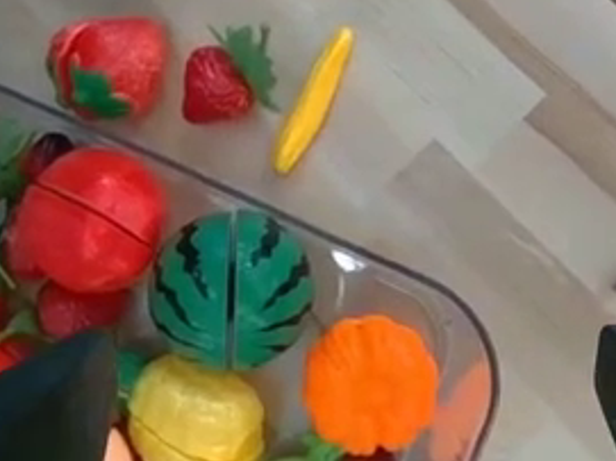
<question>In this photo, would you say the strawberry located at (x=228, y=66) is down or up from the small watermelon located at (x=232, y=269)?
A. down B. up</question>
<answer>B.</answer>
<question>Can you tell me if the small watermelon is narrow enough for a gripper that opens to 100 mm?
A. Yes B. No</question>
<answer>A.</answer>
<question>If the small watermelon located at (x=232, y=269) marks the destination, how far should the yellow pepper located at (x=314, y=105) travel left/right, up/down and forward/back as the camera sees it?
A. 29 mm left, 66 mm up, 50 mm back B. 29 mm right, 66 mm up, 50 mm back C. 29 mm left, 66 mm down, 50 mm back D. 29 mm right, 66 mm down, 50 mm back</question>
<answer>C.</answer>
